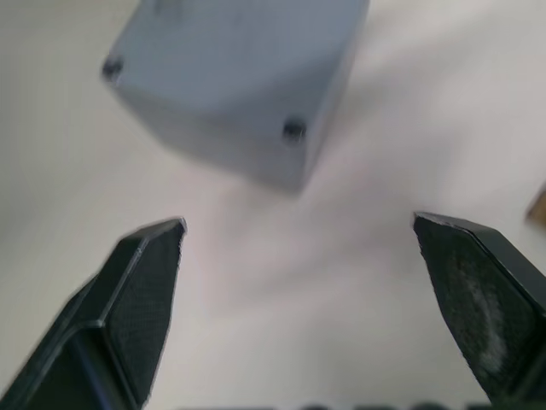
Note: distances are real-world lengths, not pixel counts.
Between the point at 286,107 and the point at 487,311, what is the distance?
2.99 inches

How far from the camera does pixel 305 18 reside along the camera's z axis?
0.114 metres

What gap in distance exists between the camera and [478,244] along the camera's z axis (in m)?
0.070

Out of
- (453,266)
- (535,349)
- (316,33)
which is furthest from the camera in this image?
(316,33)

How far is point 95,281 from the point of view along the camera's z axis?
2.52 inches

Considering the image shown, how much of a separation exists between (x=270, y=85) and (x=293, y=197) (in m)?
0.061

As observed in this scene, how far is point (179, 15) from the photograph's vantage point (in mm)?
115

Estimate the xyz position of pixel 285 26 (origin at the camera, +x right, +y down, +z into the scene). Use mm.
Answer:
(4, -61, 113)

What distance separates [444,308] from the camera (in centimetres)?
8.5

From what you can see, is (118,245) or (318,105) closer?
(118,245)

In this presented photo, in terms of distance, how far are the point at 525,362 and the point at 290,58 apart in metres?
0.100

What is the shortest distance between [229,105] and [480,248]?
0.079 m

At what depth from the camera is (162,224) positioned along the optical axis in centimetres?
9.1

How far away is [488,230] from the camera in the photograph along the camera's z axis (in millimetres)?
76

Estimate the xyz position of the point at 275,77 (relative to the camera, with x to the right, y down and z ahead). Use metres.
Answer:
(0.001, -0.041, 0.107)

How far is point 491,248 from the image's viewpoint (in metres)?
0.069

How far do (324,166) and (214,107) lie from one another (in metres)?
0.069

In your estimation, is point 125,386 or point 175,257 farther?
point 175,257

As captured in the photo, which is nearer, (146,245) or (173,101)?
(146,245)

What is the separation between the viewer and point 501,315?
0.211 ft

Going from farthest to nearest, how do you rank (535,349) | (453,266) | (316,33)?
(316,33), (453,266), (535,349)

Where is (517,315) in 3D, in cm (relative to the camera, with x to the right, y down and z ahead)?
(4.5, 2.1, 6.0)
